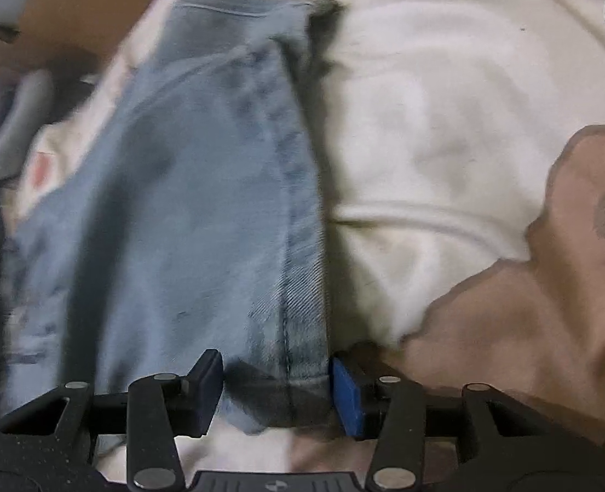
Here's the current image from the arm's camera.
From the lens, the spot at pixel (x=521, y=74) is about 12 cm away.
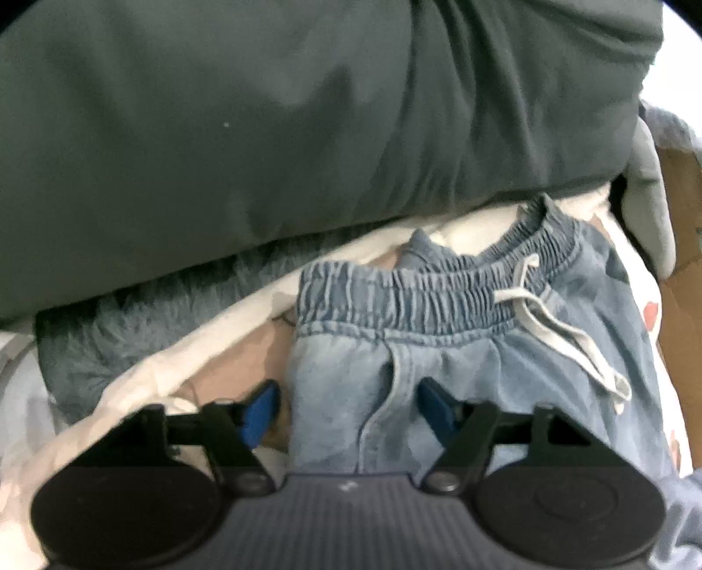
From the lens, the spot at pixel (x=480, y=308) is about 17 cm away.
